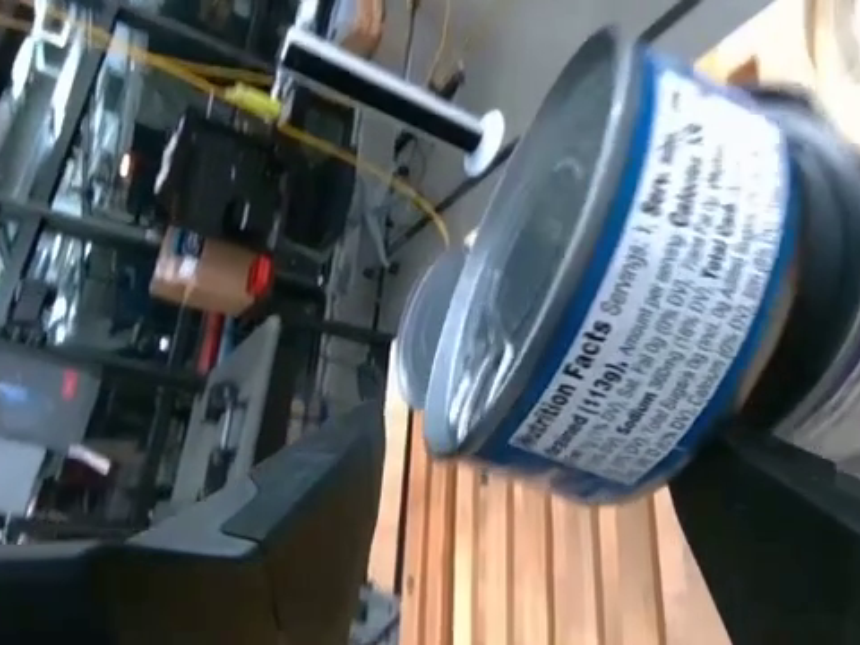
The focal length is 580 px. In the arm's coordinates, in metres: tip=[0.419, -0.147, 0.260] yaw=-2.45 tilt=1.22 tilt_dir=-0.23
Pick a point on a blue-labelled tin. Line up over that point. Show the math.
Blue-labelled tin: pixel (610, 269)
Spot straight below the gripper: (823, 481)
Offset right in the picture ≈ 0.037 m (measured parallel to the ground, though from here the point appears left of the landing spot)
Offset up in the picture ≈ 0.009 m
Picture right, in the arm's axes = (cos(yaw), sin(yaw)) = (cos(-2.45), sin(-2.45)) = (-0.770, -0.638)
Picture up, in the arm's axes = (-sin(yaw), cos(yaw)) = (0.638, -0.770)
Move = offset right * picture right + offset up * picture up = 0.037 * (-0.770, -0.638) + 0.009 * (0.638, -0.770) = (-0.023, -0.031) m
Goal = tip + move = (0.419, -0.147) + (-0.023, -0.031) = (0.396, -0.178) m
Distance to move = sqrt((-0.023)^2 + (-0.031)^2) = 0.039 m
Already lined up (within 0.02 m)? 0.039 >= 0.02, so no
